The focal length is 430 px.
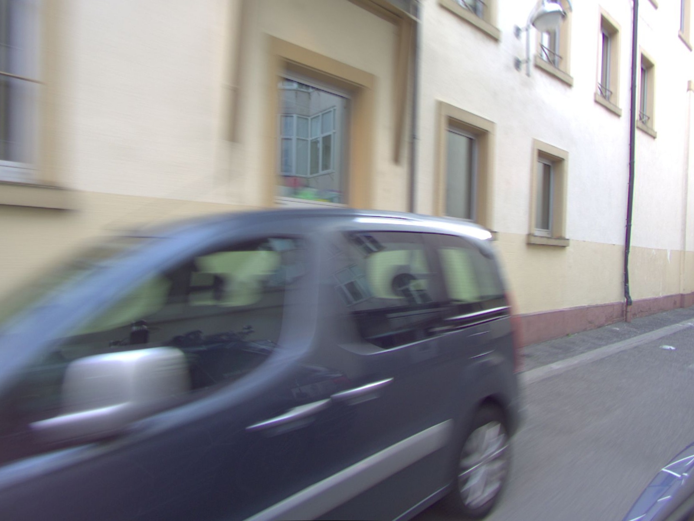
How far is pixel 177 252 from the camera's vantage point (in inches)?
56.9

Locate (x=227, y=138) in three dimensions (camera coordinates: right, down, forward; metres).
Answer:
(-1.09, -1.06, 3.85)

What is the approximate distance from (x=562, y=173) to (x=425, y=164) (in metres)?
4.09

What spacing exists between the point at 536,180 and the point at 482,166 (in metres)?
1.48

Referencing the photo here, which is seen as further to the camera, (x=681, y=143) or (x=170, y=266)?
(x=681, y=143)

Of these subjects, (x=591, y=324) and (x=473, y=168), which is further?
(x=591, y=324)

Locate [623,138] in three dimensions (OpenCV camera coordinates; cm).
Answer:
(634, -270, 1016)

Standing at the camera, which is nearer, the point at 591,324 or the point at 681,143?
the point at 591,324

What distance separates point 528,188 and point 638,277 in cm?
580

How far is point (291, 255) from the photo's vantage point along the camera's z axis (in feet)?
5.79

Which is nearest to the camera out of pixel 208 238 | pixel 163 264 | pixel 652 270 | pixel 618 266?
pixel 163 264

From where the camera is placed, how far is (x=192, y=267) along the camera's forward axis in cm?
150

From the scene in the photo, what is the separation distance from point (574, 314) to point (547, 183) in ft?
8.26

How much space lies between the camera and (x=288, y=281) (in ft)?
11.0

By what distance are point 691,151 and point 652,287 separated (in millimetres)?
5078

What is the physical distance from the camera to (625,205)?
34.2 feet

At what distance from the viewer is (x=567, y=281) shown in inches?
335

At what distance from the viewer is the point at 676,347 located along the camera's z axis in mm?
7584

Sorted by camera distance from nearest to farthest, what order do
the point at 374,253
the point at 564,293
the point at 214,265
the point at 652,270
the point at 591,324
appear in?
the point at 214,265
the point at 374,253
the point at 564,293
the point at 591,324
the point at 652,270

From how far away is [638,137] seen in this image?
10.8 m

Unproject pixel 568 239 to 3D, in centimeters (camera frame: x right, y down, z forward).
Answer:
(416, -39, 830)

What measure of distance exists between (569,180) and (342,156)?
5275 millimetres

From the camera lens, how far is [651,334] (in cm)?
905
